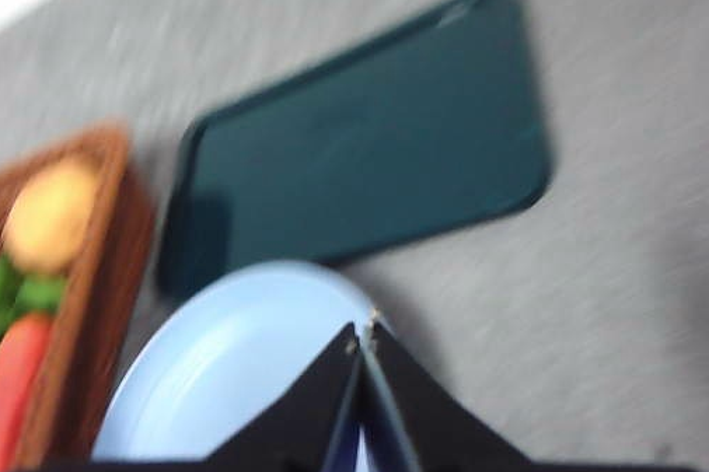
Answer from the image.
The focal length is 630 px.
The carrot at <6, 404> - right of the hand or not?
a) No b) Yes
a)
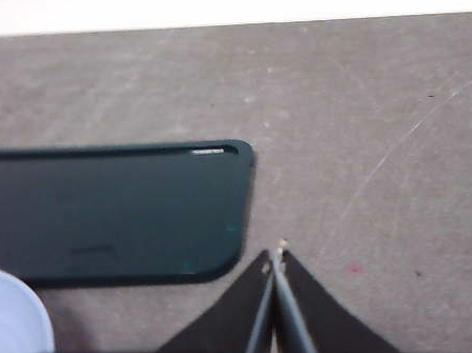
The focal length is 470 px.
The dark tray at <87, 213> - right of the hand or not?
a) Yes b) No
b)
